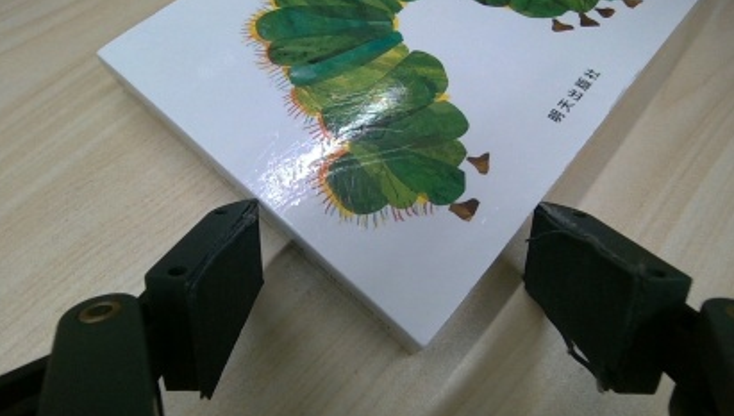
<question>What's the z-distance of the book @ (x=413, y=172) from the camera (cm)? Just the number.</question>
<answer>9.3</answer>
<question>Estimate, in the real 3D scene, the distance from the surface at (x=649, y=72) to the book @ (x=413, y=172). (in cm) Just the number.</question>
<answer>10.9</answer>
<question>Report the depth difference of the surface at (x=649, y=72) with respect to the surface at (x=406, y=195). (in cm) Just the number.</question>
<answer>4.8</answer>
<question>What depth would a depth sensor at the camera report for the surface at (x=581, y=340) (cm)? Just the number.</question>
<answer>7.5</answer>
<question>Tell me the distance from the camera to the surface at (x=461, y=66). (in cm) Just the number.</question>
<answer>10.6</answer>
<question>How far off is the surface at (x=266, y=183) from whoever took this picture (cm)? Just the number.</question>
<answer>9.1</answer>
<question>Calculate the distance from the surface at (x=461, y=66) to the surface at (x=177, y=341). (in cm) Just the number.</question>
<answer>9.3</answer>
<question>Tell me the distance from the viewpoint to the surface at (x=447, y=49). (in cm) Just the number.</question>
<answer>10.8</answer>
